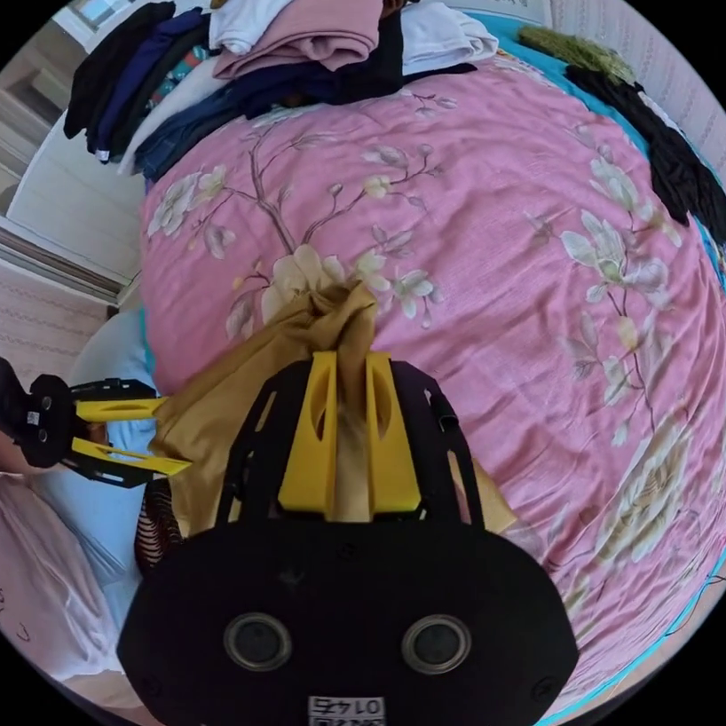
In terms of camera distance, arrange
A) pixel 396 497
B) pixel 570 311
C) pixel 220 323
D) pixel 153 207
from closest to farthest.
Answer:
pixel 396 497
pixel 570 311
pixel 220 323
pixel 153 207

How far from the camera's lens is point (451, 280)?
0.627 ft

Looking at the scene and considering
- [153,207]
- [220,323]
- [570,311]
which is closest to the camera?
[570,311]

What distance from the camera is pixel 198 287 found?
23.4 cm

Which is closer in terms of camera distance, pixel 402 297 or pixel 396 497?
pixel 396 497

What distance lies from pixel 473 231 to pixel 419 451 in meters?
0.205

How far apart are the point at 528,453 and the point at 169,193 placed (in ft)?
1.929

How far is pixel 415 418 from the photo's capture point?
3.32 inches

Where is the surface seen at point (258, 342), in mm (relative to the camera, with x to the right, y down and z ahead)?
(-89, -18, 201)

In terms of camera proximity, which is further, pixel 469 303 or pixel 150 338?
pixel 150 338

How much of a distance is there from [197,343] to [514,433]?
311 millimetres

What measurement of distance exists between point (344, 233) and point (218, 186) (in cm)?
21.2

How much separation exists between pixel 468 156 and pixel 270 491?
319mm

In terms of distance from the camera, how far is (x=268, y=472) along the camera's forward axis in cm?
6.5

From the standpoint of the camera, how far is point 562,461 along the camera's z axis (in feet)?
0.551

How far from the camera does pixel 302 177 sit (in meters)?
0.218

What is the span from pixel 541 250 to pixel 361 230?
17.0cm

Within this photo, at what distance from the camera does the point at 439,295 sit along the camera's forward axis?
191 mm

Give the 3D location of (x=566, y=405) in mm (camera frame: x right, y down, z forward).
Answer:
(177, 38, 173)

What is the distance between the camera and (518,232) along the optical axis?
0.614ft

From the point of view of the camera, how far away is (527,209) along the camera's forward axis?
0.186m

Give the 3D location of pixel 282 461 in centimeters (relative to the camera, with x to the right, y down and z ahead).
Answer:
(-2.4, 3.0, 6.8)

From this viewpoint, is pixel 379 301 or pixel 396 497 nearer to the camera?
pixel 396 497
